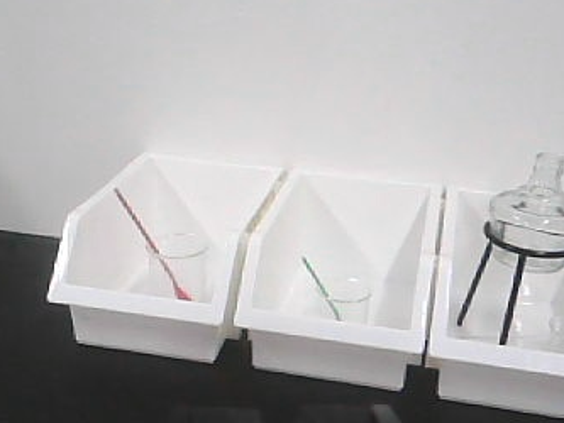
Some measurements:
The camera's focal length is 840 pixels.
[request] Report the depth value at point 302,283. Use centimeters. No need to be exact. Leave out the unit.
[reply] 79
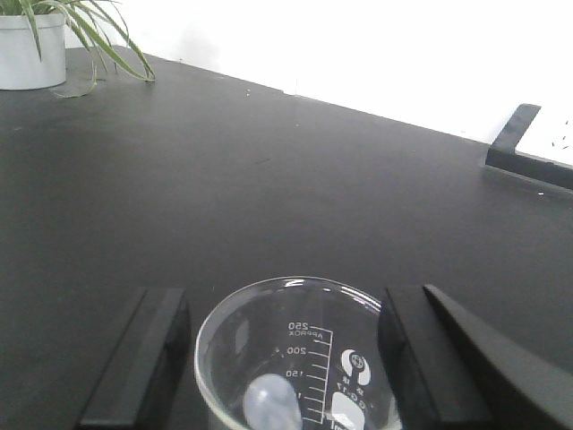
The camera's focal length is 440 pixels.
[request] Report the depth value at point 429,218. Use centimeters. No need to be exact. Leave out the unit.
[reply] 44
